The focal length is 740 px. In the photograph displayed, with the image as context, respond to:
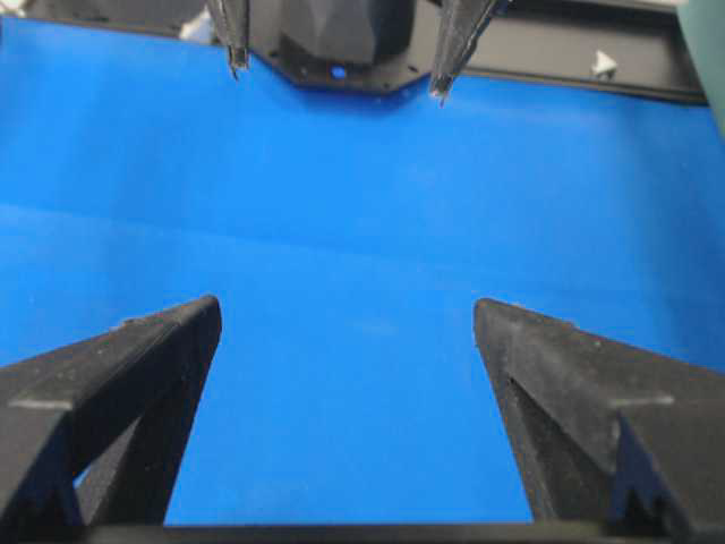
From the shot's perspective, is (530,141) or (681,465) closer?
(681,465)

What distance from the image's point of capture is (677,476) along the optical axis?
78 mm

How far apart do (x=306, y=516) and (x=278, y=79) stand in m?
0.408

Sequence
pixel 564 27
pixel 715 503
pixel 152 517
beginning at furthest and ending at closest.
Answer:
pixel 564 27 > pixel 152 517 > pixel 715 503

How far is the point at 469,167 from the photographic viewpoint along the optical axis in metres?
0.629

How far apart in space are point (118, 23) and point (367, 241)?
0.345 metres

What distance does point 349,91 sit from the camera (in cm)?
66.1

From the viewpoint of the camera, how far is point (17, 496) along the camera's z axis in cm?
7.8

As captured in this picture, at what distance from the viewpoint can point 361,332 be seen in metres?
0.510

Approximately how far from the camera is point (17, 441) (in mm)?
81

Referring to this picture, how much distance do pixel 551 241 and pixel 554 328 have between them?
476 mm

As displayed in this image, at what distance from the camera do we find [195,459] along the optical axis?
432 millimetres

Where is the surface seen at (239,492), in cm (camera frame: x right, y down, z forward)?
(-6.8, 12.2, 42.4)

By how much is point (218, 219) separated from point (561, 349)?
0.469 m

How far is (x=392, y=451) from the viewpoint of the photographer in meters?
0.456

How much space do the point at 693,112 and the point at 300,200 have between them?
40.3cm

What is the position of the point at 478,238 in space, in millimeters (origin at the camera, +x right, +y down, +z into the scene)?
(95, -34, 579)

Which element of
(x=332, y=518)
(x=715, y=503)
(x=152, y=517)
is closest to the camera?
(x=715, y=503)

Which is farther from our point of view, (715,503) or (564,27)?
(564,27)

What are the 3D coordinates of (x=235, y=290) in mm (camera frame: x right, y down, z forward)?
(-86, 7, 516)

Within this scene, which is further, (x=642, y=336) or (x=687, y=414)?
(x=642, y=336)

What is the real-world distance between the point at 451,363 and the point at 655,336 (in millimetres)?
158

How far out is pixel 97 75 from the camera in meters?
0.640
